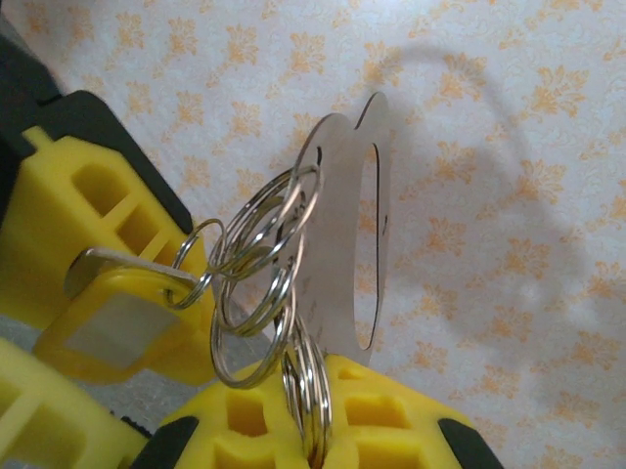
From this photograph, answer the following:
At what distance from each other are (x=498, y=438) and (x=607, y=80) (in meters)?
0.486

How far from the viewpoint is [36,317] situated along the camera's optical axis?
0.324 feet

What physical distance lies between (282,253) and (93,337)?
64 mm

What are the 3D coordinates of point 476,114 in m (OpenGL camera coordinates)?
(0.179, 0.130, -0.425)

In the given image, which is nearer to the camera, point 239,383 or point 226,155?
point 239,383

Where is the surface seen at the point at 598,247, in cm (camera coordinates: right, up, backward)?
(31.4, -1.8, -42.2)

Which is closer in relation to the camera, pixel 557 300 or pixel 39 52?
pixel 557 300

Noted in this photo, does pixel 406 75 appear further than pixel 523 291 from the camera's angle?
No

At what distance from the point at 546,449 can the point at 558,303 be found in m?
0.232

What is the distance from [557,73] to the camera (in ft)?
1.264

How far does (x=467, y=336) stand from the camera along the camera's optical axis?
20.41 inches

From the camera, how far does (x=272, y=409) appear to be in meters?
0.069

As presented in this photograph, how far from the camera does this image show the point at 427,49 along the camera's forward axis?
42.1 cm

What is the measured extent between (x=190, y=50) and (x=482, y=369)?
1.973ft

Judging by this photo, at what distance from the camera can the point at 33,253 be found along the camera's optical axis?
0.083 meters

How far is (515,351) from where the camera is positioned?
0.500 meters

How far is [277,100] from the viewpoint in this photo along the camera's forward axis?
506 millimetres
